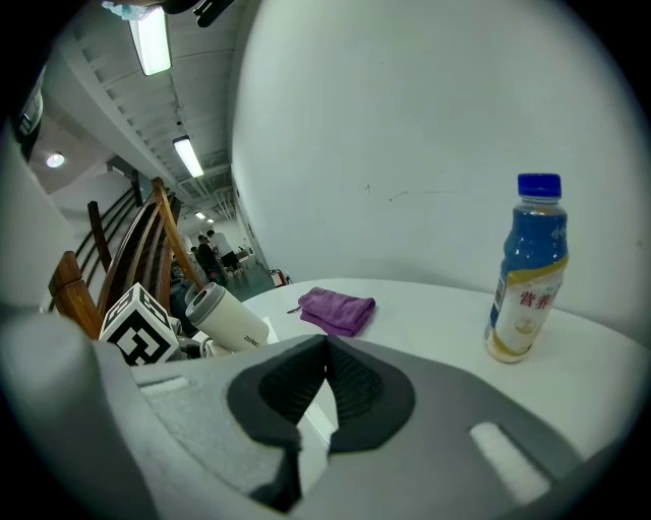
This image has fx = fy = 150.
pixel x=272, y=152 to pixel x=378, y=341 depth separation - 20 inches
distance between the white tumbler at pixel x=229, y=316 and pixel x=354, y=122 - 18 inches
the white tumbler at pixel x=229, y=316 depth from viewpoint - 7 inches
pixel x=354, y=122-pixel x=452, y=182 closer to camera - pixel x=452, y=182
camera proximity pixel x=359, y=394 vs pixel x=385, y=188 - pixel x=359, y=394
